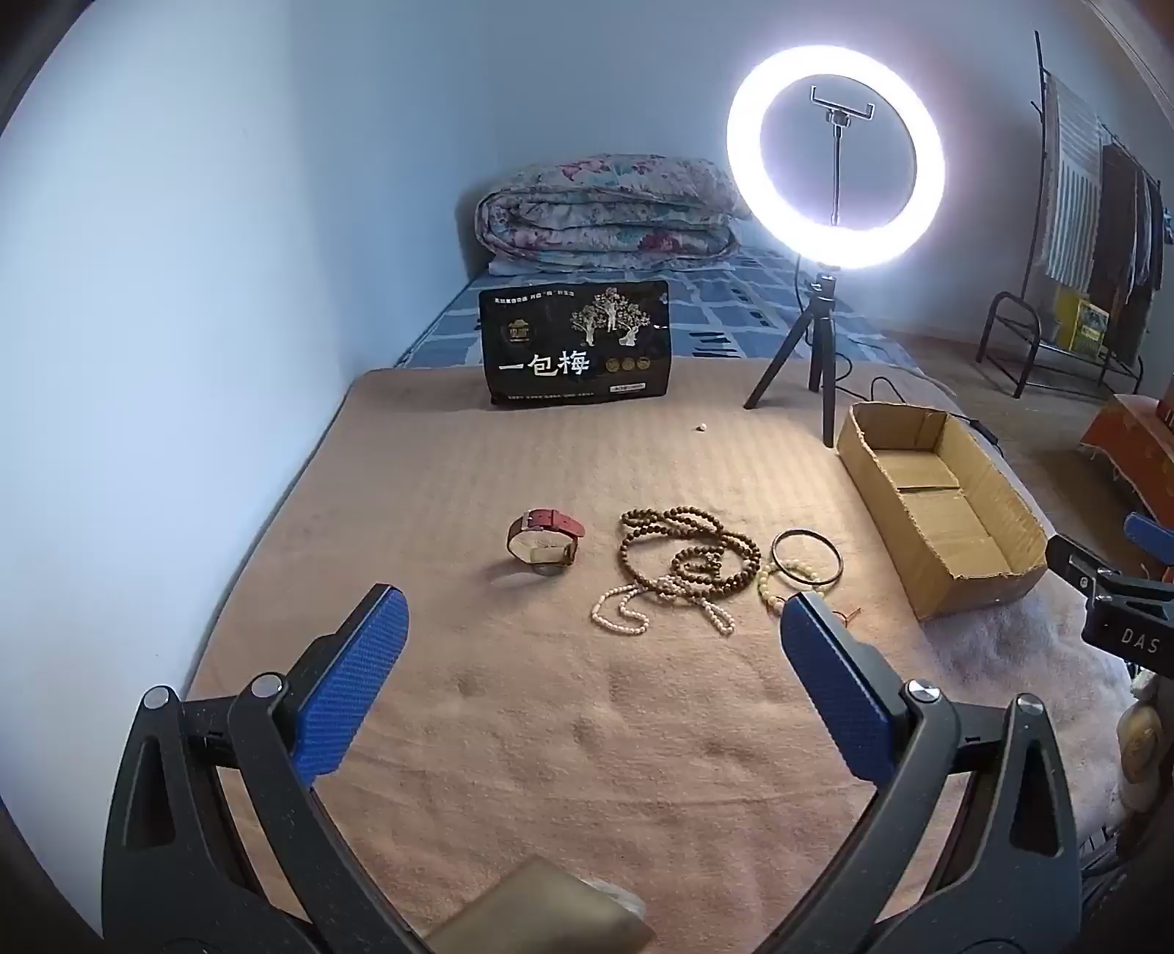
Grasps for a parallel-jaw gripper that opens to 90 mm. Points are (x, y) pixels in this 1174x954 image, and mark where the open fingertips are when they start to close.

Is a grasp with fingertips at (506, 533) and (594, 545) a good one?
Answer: Yes

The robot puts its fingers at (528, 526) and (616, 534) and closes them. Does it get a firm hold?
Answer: No

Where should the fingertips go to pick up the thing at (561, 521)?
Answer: [[495, 539], [601, 540]]

